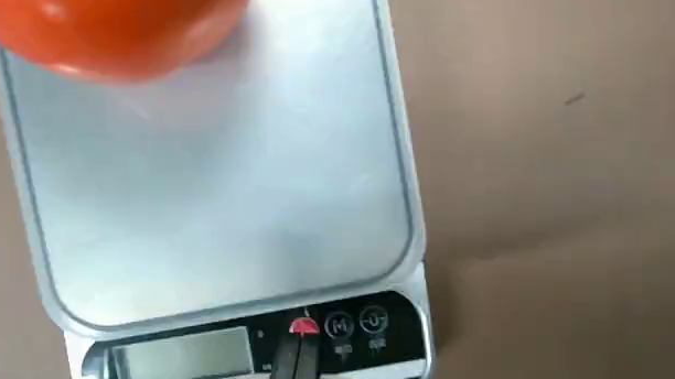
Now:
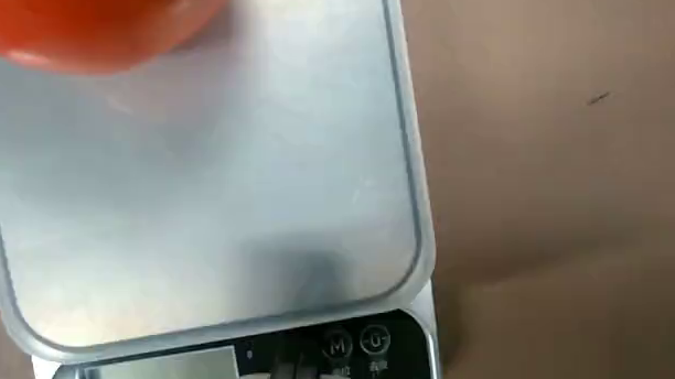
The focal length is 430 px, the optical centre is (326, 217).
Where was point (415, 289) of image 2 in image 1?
[408, 271]
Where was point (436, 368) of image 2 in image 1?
[429, 346]
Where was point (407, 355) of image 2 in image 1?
[403, 332]
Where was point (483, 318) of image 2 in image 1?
[473, 302]
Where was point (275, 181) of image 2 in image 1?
[281, 176]
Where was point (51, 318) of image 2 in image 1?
[84, 300]
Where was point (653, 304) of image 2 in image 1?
[630, 287]
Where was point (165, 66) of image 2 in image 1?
[184, 76]
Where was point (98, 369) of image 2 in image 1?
[125, 348]
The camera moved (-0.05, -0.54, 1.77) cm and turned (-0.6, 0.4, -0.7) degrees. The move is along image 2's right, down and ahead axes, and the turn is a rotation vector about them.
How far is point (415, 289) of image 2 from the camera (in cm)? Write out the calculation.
In image 1: (408, 271)
Lens distortion: small
With the camera's turn undone = (408, 271) rotated by (0.6, -0.4, 0.7) degrees = (404, 267)
Shift in y = 267 - 289 = -22 px
Pixels from centre = 267 - 217 = 50 px
Depth = (focal length · move down - pixels from centre · move ahead) / shift = (430 · (-0.54) - 50 · 1.77) / (-22) = (-232.2 - 88.5) / (-22) = -320.7 / (-22) = 14.6 cm
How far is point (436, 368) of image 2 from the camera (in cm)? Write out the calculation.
In image 1: (429, 346)
Lens distortion: small
With the camera's turn undone = (429, 346) rotated by (0.6, -0.4, 0.7) degrees = (424, 342)
Shift in y = 342 - 368 = -26 px
Pixels from centre = 342 - 217 = 125 px
Depth = (focal length · move down - pixels from centre · move ahead) / shift = (430 · (-0.54) - 125 · 1.77) / (-26) = (-232.2 - 221.25) / (-26) = -453.45 / (-26) = 17.4 cm
